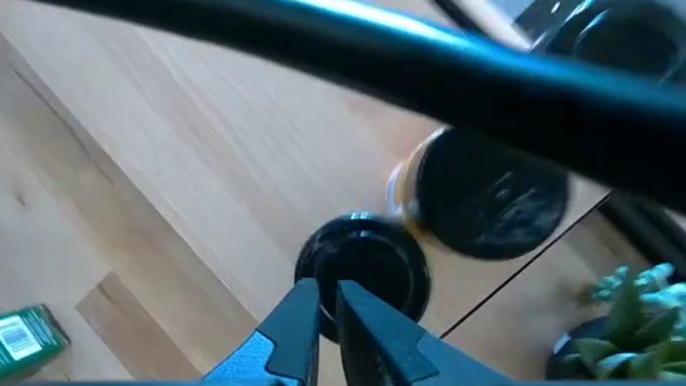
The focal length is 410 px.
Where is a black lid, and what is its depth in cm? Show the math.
Position in the image: (491, 193)
Endpoints: (418, 174), (556, 226)
Apparent size = √((556 - 418)² + (226 - 174)²) = 147 px
Real size ≈ 4.2 cm
Distance = focal length · real size / apparent size = 410 · 4.2 / 147 = 11.7 cm
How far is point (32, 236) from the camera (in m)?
0.313
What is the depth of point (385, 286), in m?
0.124
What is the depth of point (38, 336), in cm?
28.6
